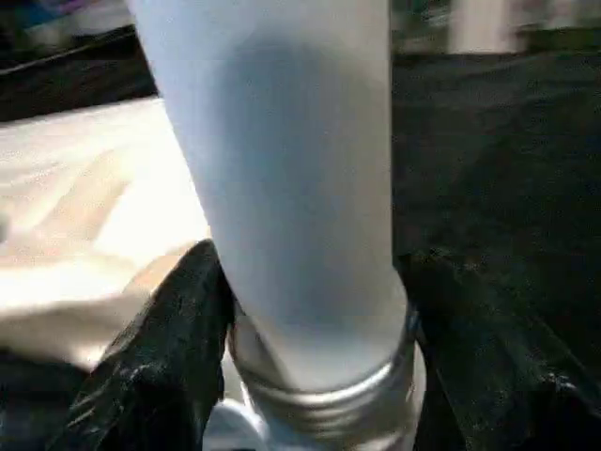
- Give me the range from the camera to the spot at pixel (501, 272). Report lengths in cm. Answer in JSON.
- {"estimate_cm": 19.0}
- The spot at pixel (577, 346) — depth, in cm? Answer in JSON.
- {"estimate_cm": 15.2}
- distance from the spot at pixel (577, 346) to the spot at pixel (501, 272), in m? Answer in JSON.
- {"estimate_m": 0.047}
